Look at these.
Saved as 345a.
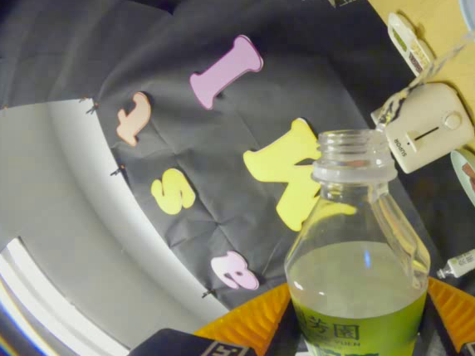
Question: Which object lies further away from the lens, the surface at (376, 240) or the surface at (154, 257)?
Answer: The surface at (154, 257)

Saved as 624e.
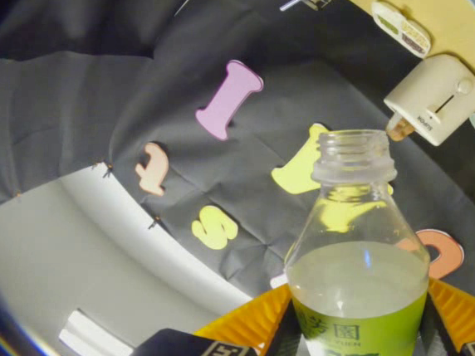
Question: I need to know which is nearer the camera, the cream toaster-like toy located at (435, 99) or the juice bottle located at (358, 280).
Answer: The juice bottle

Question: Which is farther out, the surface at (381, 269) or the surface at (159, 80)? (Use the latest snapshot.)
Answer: The surface at (159, 80)

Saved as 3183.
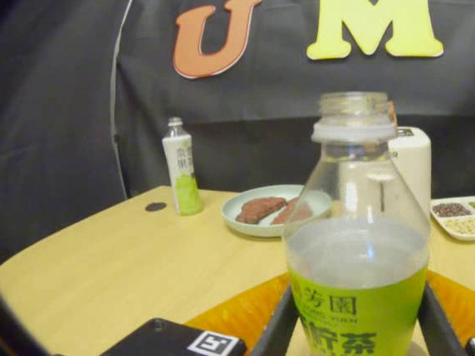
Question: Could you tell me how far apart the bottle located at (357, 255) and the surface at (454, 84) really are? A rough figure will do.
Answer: Around 613 millimetres

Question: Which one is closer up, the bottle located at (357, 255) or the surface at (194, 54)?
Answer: The bottle located at (357, 255)

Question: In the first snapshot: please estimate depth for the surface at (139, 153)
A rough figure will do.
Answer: Around 1247 millimetres

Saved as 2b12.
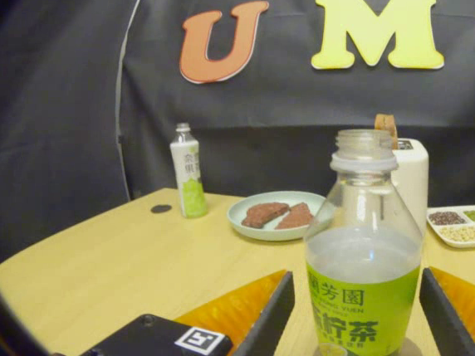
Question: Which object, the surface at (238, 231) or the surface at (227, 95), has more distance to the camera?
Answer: The surface at (227, 95)

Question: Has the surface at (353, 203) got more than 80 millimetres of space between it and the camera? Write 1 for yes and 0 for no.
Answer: 1

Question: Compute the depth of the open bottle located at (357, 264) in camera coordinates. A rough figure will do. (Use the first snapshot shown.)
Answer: Around 82 millimetres

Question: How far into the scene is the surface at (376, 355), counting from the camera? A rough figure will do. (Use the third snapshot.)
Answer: Around 85 millimetres

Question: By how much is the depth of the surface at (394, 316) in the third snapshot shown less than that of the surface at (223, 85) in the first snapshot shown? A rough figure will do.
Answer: 806 millimetres

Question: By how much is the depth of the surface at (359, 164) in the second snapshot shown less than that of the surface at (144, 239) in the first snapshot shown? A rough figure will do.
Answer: 1361 millimetres

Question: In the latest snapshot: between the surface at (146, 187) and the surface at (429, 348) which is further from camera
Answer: The surface at (146, 187)

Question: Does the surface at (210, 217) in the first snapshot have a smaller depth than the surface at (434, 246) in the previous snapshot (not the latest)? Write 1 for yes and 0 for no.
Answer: 0

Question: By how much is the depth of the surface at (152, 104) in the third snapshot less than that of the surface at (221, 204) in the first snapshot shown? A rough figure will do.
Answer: 237 millimetres

